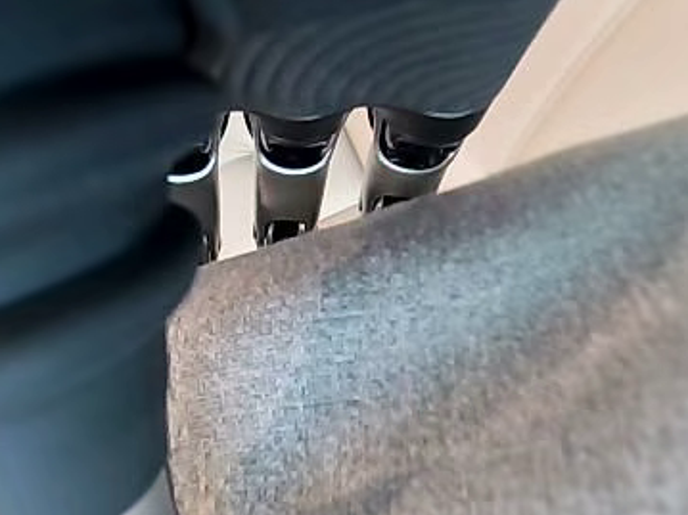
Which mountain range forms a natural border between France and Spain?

The Pyrenees

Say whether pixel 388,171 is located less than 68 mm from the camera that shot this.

No

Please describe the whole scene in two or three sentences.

A grey-brown woven material fills much of the lower right of the view. Dark, blurry shapes occupy the left side and the top, with several shiny black and silver segments extending down toward the material. A pale beige surface is visible in the gaps and at the upper right.

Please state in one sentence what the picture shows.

The picture shows a close view of grey-brown woven material in front of dark, ridged parts with shiny segments, with a pale beige surface behind them.

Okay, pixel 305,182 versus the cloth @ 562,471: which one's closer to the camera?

cloth @ 562,471

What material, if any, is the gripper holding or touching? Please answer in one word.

Fabric

